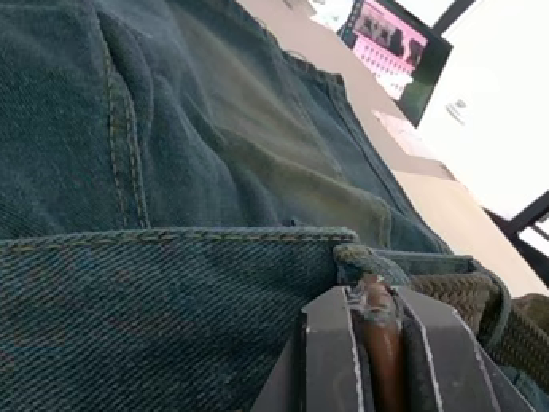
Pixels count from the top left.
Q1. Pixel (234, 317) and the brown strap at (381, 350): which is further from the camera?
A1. Pixel (234, 317)

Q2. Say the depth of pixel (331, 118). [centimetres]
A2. About 47.2 centimetres

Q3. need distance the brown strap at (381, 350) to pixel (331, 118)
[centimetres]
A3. About 40.4 centimetres

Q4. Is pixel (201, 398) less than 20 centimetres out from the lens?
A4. Yes

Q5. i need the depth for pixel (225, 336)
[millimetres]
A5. About 112 millimetres

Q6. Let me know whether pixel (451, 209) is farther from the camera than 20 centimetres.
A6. Yes

